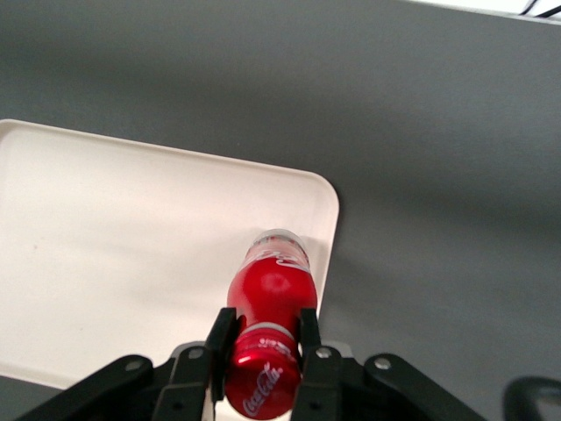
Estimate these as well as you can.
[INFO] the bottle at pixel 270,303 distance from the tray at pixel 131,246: 24.4 cm
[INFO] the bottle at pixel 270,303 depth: 15.2 cm
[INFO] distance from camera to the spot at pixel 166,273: 34.4 cm
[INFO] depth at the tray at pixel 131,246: 34.5 cm
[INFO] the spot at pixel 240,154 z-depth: 33.8 cm
